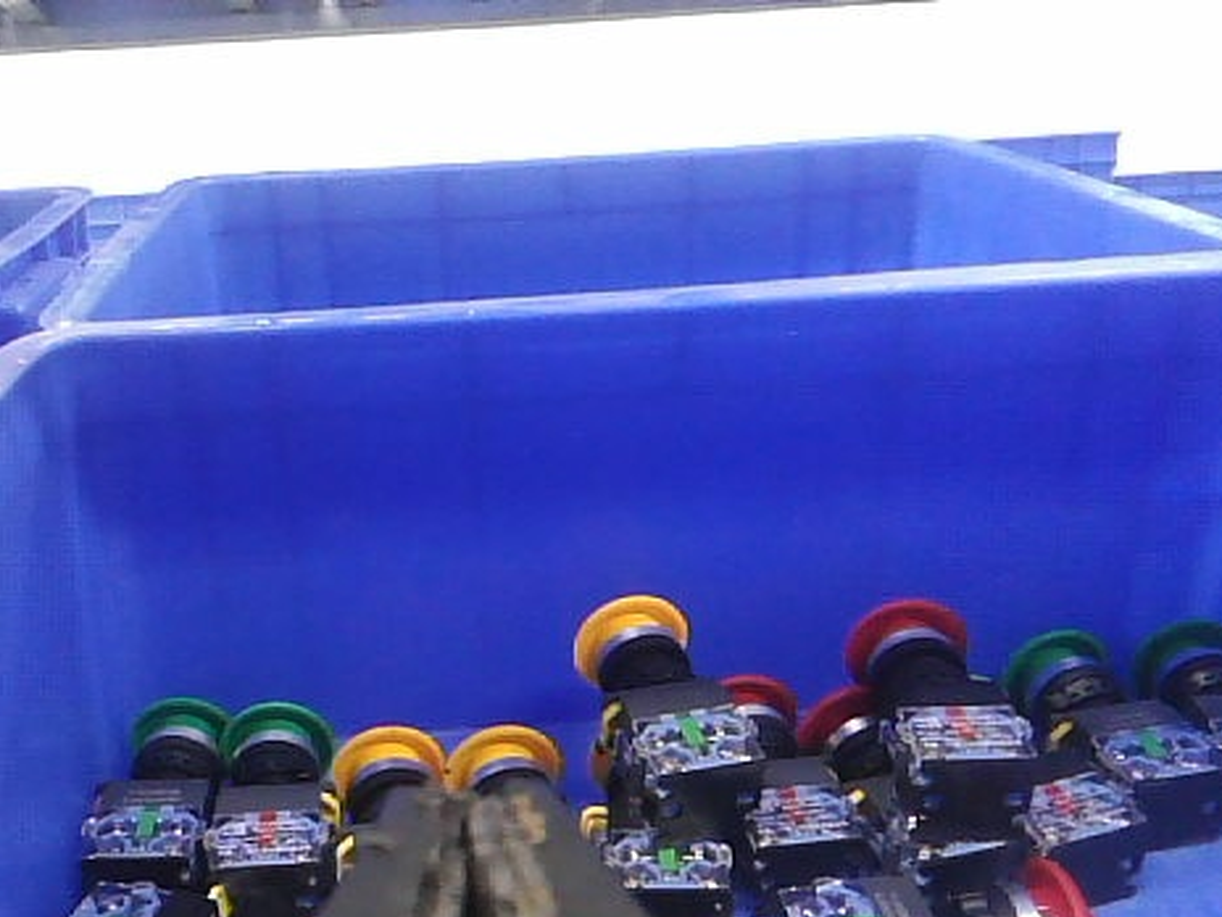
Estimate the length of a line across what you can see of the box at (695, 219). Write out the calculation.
True size ~ 42.4 cm
Edges: (103, 252), (1131, 196)
Apparent size = sqrt((1131 - 103)**2 + (252 - 196)**2) = 1030 px
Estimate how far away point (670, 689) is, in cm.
38.9
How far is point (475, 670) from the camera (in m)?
0.463
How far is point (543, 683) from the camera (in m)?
0.466
